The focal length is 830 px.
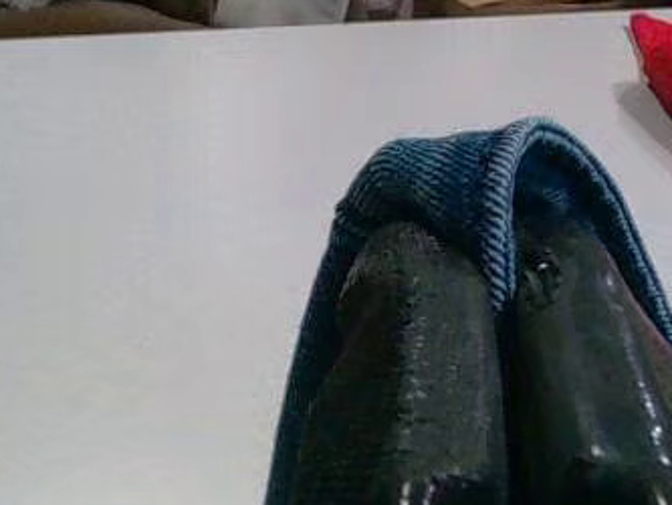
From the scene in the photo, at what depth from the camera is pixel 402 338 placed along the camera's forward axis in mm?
66

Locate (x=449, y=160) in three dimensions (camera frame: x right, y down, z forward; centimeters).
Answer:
(1.2, -0.9, 8.3)

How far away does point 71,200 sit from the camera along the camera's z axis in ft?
1.44

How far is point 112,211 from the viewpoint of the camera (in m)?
0.43

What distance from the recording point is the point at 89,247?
1.305 feet

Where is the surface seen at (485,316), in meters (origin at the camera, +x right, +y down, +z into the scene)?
(0.013, 0.005, 0.070)

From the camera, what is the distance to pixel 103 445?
28.2 centimetres

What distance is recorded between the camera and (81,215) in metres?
0.43

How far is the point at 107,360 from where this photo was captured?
1.058 ft

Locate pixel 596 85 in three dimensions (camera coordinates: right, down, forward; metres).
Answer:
(0.205, -0.131, 0.619)

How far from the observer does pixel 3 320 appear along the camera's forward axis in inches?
13.64

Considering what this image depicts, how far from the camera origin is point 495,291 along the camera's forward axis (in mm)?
73
